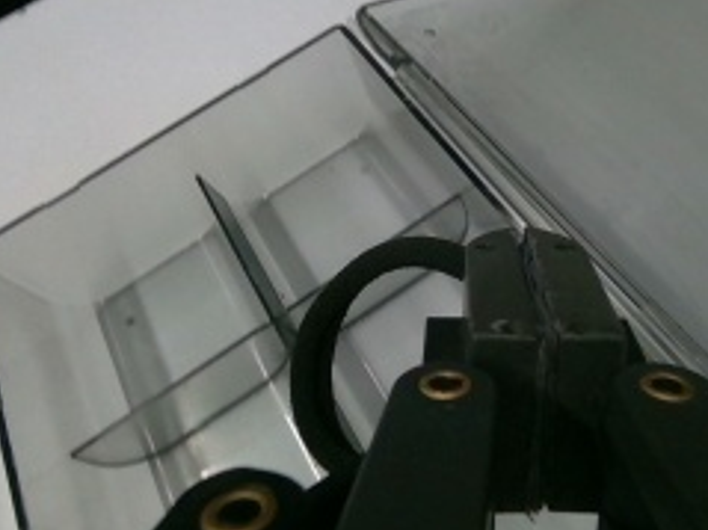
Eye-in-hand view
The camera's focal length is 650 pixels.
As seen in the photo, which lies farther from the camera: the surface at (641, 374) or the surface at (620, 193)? the surface at (620, 193)
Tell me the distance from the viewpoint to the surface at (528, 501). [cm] 8.0cm
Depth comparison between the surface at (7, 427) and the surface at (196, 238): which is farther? the surface at (196, 238)
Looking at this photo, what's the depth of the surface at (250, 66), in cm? 26.5cm
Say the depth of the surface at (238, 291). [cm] 21.3cm
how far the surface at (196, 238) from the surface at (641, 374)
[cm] 18.0cm
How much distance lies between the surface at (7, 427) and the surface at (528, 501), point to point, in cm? 12.9cm
